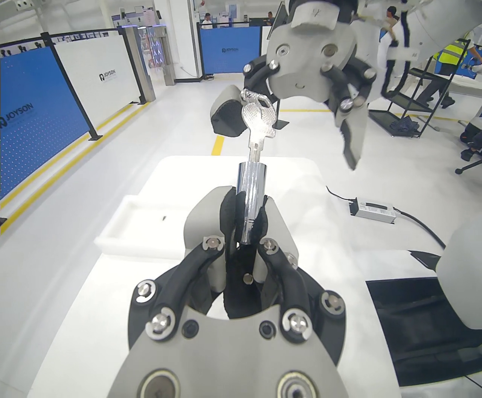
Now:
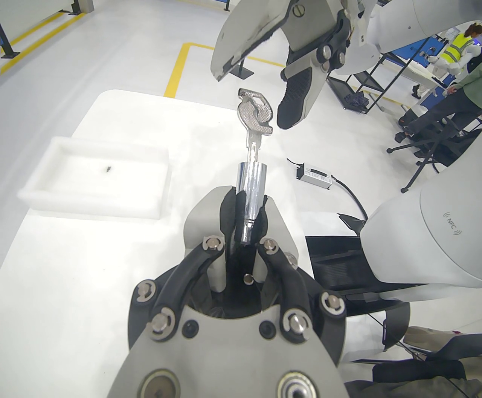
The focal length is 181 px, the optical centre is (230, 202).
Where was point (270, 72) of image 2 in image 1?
[304, 118]
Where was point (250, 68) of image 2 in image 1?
[286, 119]
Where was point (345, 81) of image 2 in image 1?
[387, 110]
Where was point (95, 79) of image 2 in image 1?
[158, 150]
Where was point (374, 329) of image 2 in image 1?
[468, 391]
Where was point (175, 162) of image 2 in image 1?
hidden
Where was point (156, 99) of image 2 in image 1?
[203, 158]
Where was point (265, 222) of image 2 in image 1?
on the gripper
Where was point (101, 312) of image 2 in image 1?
hidden
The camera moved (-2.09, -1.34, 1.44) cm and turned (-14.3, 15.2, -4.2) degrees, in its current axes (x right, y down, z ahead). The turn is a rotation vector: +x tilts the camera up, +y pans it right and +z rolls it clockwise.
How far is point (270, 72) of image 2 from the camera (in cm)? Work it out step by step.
Same point in image 1: (304, 118)
Lens distortion: small
Without the rotation = (304, 118) rotated by (14.3, -15.2, 4.2) degrees = (267, 69)
Disparity in x = 267 - 270 = -3 px, too small to triangulate
Depth by eye ≈ 237.7 cm
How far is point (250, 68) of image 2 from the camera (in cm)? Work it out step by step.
Same point in image 1: (286, 119)
Lens distortion: small
Without the rotation = (286, 119) rotated by (14.3, -15.2, 4.2) degrees = (249, 66)
Disparity in y = 66 - 68 = -2 px, too small to triangulate
Depth by eye ≈ 230.7 cm
